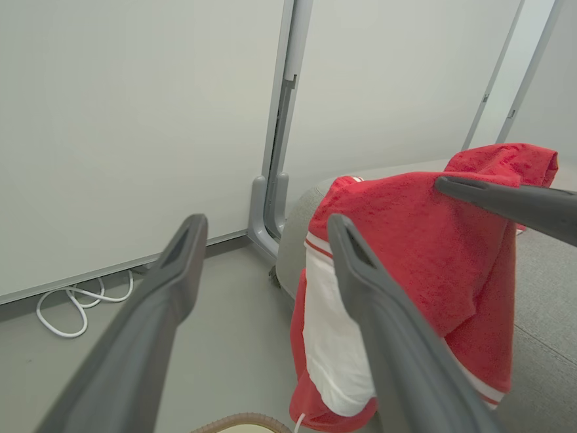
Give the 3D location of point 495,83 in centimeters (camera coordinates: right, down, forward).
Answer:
(88.6, -56.9, 135.0)

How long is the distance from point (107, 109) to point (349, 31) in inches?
23.81

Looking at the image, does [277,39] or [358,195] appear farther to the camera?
[277,39]

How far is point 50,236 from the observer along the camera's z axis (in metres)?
0.59

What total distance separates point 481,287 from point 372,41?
836mm

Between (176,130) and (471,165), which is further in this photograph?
(176,130)

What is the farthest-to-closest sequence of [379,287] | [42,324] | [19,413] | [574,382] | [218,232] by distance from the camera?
[218,232] > [42,324] > [19,413] > [574,382] > [379,287]

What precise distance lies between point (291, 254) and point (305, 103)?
415 millimetres

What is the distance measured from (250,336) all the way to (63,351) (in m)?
0.36

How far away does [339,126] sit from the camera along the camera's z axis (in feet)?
3.09

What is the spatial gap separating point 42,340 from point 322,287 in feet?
2.17

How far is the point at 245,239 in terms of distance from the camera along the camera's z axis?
1.00m

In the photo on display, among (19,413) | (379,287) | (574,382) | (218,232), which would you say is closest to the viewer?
(379,287)

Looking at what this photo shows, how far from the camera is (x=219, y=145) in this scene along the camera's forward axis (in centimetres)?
72.7

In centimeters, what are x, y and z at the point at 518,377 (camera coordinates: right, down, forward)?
(24.3, 17.0, 34.3)

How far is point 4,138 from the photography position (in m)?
0.47

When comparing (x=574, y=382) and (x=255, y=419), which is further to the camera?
(x=255, y=419)

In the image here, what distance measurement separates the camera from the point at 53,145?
52.2 cm

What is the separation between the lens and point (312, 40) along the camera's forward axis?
0.74 meters

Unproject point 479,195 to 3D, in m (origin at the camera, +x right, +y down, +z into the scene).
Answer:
(0.110, -0.012, 0.186)

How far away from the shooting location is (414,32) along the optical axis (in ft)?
3.05

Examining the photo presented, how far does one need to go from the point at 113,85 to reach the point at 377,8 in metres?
0.68

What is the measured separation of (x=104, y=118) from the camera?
0.55 meters
